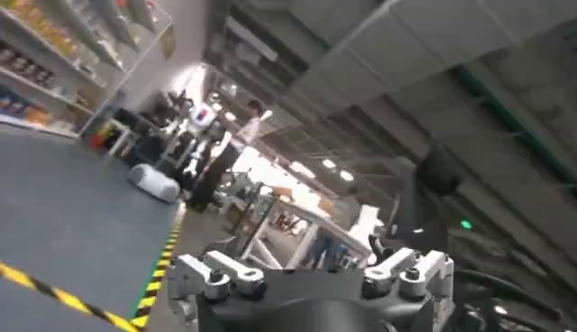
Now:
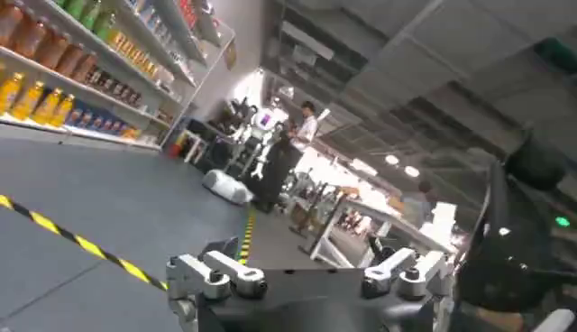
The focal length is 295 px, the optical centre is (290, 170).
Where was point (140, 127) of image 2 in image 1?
[51, 111]
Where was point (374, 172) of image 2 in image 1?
[312, 175]
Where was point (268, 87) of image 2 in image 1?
[210, 83]
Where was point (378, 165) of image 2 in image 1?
[316, 168]
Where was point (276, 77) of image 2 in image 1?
[219, 73]
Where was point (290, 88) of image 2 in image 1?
[233, 86]
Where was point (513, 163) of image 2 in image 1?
[421, 171]
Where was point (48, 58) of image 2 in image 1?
out of view
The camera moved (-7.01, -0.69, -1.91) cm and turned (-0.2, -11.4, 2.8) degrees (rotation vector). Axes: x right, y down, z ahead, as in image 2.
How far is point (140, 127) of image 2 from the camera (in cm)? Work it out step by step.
In image 1: (51, 111)
Lens distortion: small
Corrected for the turn = (51, 111) rotated by (0.2, 11.4, -2.8) degrees = (133, 126)
Shift in x = 133 - 140 = -7 px, too small to triangulate
Estimated depth ≈ 340.5 cm
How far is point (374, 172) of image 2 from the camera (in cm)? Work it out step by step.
In image 1: (312, 175)
Lens distortion: small
Corrected for the turn = (312, 175) rotated by (0.2, 11.4, -2.8) degrees = (373, 172)
Shift in x = 373 - 374 = -1 px, too small to triangulate
Estimated depth ≈ 713.2 cm
